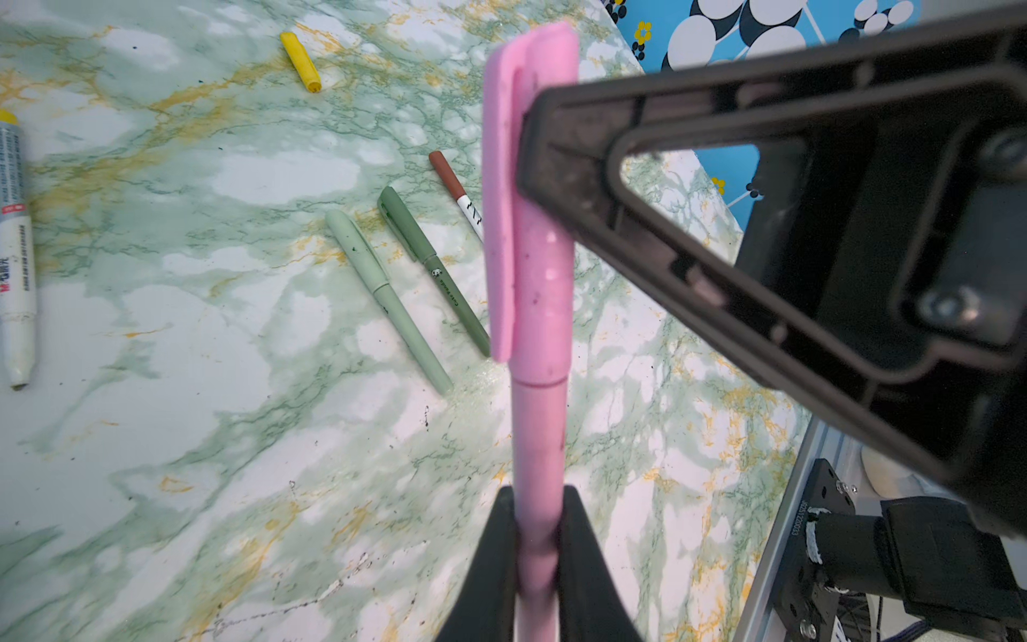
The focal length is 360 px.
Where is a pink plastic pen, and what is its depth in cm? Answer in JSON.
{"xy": [529, 248], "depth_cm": 6.1}
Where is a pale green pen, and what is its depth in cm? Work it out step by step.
Position in the image: (365, 261)
Edge pixels: (332, 213), (451, 389)
Size in the image = sqrt((451 - 332)^2 + (389 - 213)^2) = 212 px
True size: about 13.4 cm
Distance from the camera = focal length * true size / size in the image = 360 * 13.4 / 212 = 22.8 cm
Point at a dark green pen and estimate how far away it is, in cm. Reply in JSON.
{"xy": [397, 215], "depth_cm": 25.9}
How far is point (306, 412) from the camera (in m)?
0.20
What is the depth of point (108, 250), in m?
0.18
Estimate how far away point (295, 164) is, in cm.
24.5
